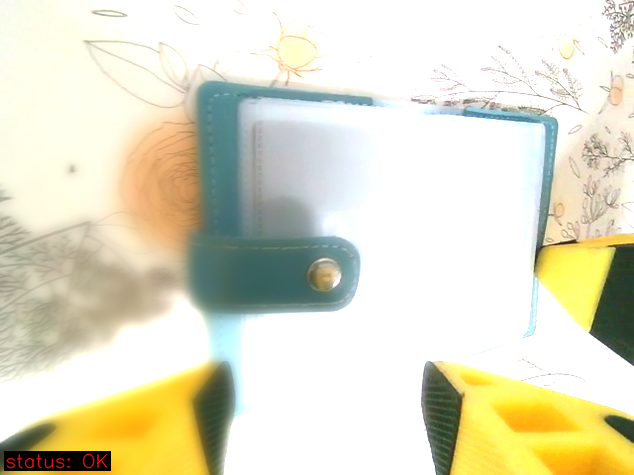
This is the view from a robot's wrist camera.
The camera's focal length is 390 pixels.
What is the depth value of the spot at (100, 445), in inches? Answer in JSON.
{"result_in": 2.3}

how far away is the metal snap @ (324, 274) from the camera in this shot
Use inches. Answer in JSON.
{"result_in": 4.2}

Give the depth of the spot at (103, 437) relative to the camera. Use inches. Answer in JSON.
{"result_in": 2.5}

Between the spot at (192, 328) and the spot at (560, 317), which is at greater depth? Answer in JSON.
{"result": "spot at (560, 317)"}

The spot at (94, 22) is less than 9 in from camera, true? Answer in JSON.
{"result": true}

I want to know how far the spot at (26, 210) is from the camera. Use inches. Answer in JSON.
{"result_in": 3.8}

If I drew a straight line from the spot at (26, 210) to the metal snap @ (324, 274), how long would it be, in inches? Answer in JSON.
{"result_in": 3.0}

